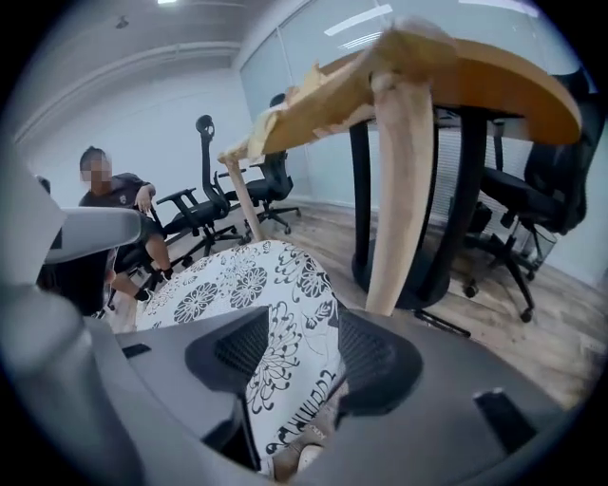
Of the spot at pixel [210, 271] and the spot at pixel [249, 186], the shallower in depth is the spot at pixel [210, 271].
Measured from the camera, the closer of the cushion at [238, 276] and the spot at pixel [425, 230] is the cushion at [238, 276].
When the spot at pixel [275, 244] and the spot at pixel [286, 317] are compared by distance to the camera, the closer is the spot at pixel [286, 317].
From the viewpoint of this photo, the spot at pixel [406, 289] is 22.8 in away.
